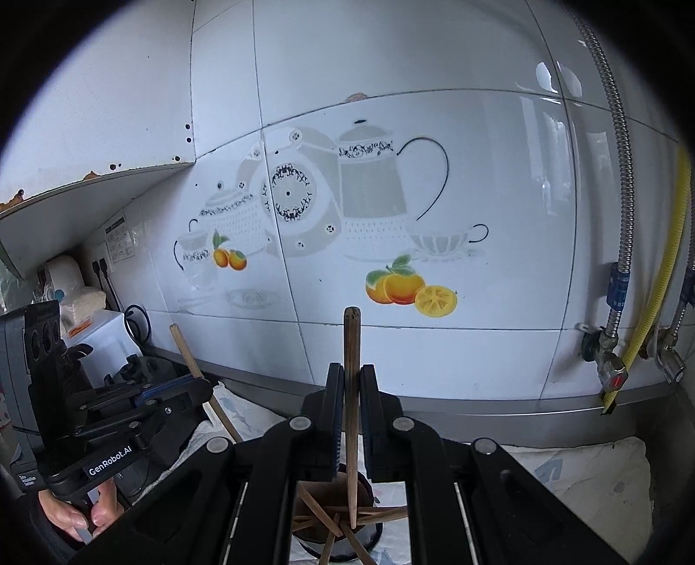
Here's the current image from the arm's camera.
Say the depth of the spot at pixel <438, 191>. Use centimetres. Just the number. 22.9
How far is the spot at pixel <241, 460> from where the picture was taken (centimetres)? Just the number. 6.6
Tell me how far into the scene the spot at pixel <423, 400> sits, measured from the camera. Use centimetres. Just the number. 32.9
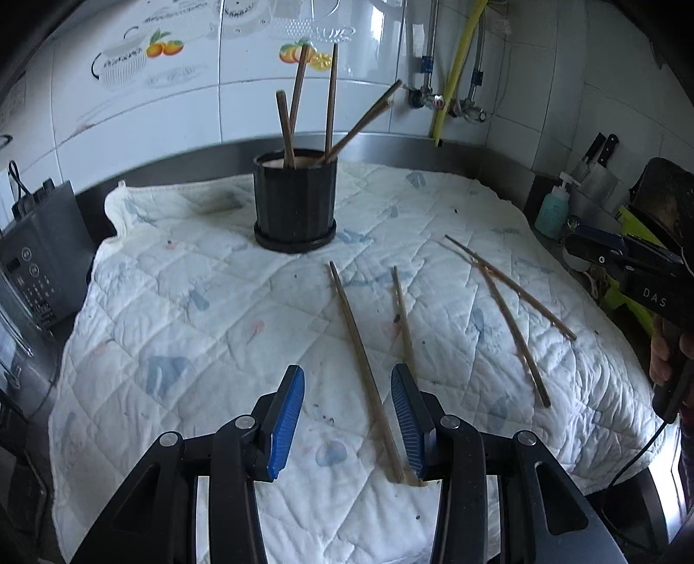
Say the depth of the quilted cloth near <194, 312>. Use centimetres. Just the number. 24.2
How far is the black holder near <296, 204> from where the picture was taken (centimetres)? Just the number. 28.6
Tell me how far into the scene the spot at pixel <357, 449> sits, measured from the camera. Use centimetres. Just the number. 16.8
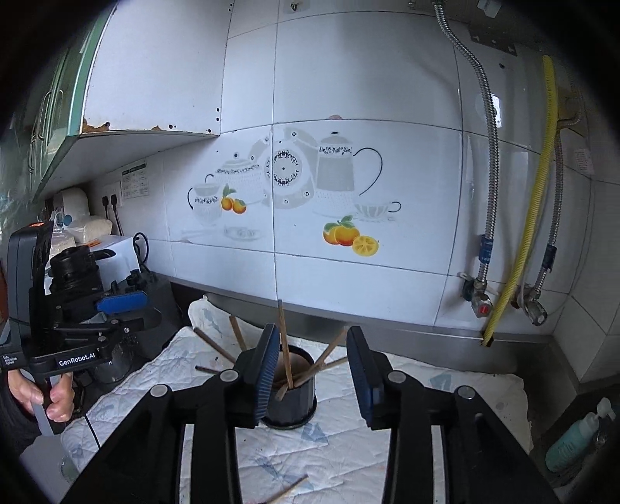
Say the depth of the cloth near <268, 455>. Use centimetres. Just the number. 27.9
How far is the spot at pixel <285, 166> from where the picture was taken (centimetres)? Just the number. 40.0
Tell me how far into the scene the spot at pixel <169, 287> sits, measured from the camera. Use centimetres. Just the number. 51.3
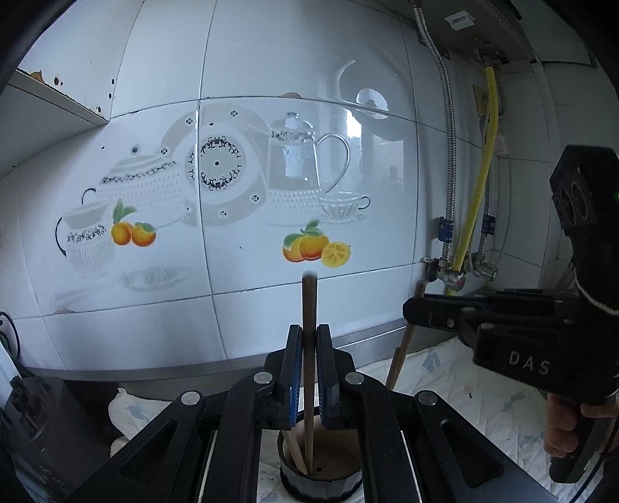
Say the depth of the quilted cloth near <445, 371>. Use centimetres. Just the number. 40.1
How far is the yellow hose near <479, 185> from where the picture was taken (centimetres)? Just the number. 33.0
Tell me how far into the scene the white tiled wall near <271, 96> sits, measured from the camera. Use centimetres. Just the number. 23.8
